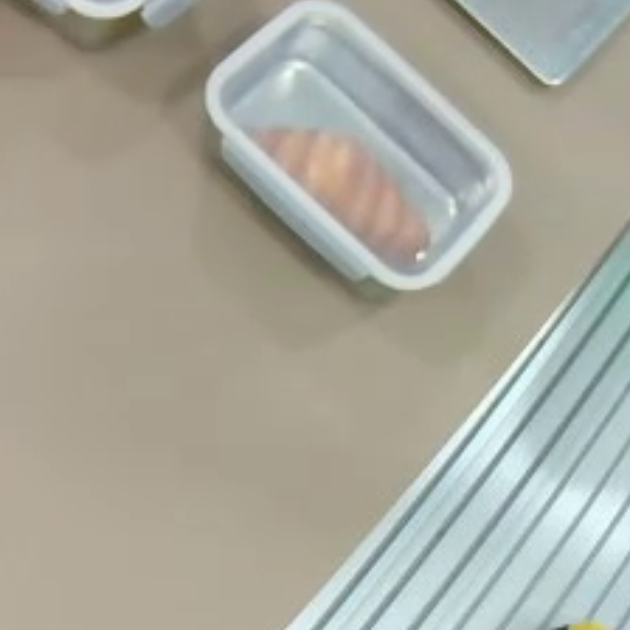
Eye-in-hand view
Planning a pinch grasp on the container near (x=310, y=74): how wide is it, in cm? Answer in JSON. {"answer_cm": 19.5}
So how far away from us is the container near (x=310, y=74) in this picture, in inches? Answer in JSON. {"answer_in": 27.0}
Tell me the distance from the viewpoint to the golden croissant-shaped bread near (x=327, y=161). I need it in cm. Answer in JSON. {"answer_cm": 63.5}
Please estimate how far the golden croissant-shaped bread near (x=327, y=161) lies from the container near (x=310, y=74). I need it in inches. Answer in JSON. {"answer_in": 3.6}
